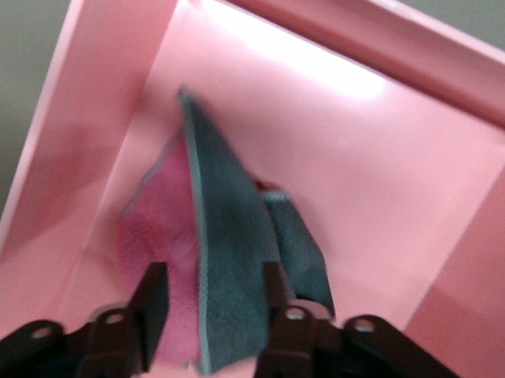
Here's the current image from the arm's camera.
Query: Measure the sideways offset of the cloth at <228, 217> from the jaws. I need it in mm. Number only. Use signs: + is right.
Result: +4
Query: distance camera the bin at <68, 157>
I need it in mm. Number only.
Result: 178
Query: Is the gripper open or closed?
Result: The gripper looks open, with a gap between its two fingers.
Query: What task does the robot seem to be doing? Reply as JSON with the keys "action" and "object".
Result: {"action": "picking up or placing", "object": "cloth"}
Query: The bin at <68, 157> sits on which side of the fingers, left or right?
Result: left
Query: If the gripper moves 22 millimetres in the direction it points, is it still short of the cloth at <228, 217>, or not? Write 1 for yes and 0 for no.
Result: 1
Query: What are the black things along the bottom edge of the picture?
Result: The gripper's fingers
